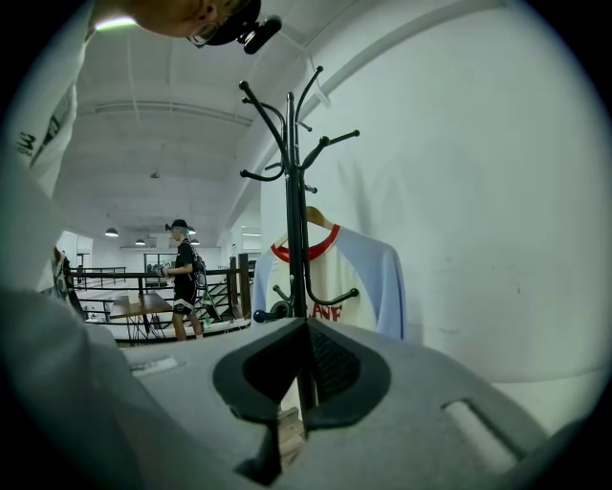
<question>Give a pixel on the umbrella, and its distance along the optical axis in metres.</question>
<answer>I can't find the umbrella in this picture.</answer>
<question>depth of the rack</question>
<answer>Looks like 0.351 meters.</answer>
